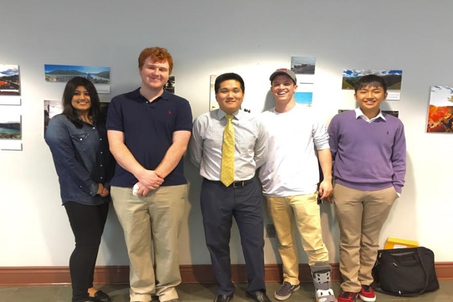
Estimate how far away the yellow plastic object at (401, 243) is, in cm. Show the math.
Edge pixels: (384, 245), (418, 242)
Physical size ~ 29.5 cm
Size in pixels = sqrt((418 - 384)**2 + (245 - 242)**2) = 34 px
Focal length ~ 290 px
Distance = focal length * physical size / size in pixels = 290 * 29.5 / 34 = 251.6 cm
